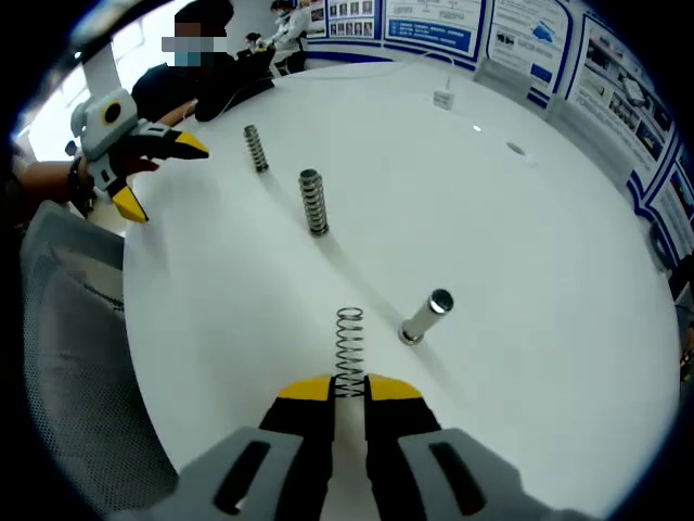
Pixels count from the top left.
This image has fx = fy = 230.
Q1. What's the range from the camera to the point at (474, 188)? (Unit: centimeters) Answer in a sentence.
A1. From where the picture was taken, the point at (474, 188) is about 21.5 centimeters away.

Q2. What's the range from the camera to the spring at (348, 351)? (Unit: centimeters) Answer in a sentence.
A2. From where the picture was taken, the spring at (348, 351) is about 13.6 centimeters away.

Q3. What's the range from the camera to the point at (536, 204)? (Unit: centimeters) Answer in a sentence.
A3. From where the picture was taken, the point at (536, 204) is about 21.1 centimeters away.

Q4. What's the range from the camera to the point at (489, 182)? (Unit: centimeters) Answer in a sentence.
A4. From where the picture was taken, the point at (489, 182) is about 22.3 centimeters away.

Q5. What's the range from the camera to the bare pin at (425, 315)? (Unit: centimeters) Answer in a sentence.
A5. From where the picture was taken, the bare pin at (425, 315) is about 9.9 centimeters away.

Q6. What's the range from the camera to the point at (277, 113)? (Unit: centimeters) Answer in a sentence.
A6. From where the picture was taken, the point at (277, 113) is about 32.5 centimeters away.

